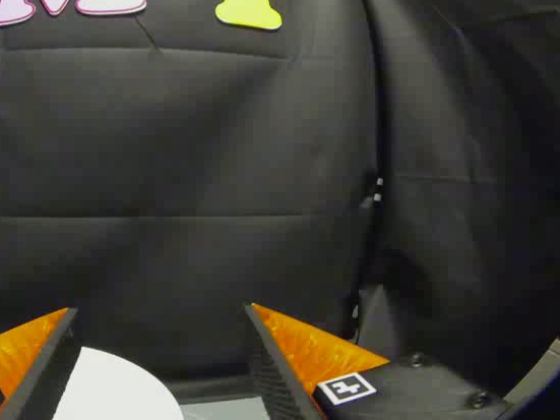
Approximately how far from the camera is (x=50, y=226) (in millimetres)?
536

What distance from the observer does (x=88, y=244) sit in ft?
1.904

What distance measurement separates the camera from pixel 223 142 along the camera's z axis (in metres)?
0.672

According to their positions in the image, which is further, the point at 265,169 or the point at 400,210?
the point at 400,210

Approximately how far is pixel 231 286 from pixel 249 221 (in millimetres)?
177

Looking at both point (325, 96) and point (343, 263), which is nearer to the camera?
point (325, 96)

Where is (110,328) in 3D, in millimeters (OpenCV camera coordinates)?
(-350, 320, 634)

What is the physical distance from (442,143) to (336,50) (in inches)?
14.52

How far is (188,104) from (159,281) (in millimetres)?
432

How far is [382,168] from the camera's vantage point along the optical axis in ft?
2.845

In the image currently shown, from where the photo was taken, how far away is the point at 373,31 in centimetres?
76.6

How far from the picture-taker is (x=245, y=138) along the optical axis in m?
0.693

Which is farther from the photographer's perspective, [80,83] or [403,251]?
[403,251]

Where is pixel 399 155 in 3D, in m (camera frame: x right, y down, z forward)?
(0.319, -0.146, 0.818)

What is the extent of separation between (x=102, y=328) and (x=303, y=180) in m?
0.597

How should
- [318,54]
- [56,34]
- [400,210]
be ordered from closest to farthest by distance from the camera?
[56,34] → [318,54] → [400,210]

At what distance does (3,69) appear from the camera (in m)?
0.427

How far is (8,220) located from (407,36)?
41.25 inches

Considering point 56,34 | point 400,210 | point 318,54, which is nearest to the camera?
point 56,34

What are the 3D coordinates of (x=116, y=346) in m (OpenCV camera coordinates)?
(-0.343, 0.378, 0.649)

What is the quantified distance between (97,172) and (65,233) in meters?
0.157

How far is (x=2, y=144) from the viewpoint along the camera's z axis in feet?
1.510

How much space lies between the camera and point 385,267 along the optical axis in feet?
2.900
